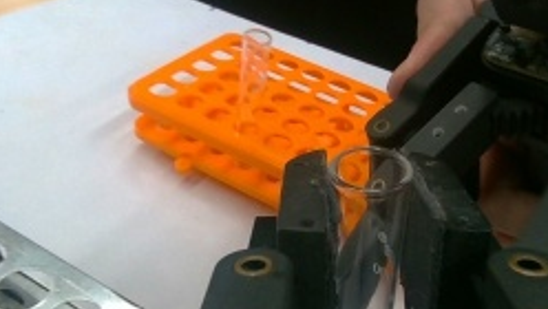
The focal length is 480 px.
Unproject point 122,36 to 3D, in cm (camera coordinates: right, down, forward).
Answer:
(-14.5, -11.3, 48.4)

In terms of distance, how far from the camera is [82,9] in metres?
0.52

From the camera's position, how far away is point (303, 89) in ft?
1.17

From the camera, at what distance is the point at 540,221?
0.11 m

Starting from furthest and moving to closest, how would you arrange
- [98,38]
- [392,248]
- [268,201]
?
[98,38] → [268,201] → [392,248]

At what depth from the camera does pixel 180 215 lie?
0.31 metres

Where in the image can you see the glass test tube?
[374,252]

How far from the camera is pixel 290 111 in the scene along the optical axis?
32.5 cm

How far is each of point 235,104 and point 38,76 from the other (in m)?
0.19

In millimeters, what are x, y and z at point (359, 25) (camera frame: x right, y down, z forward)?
(200, -299, 1123)

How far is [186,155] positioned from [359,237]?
0.821 ft

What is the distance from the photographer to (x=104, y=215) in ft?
0.99

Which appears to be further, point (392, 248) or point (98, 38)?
point (98, 38)

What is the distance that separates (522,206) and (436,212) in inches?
3.97

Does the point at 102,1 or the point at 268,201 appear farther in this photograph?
the point at 102,1

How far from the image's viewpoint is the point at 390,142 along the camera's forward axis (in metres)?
0.14

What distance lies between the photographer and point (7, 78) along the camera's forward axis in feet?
1.33

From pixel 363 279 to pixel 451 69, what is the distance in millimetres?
81
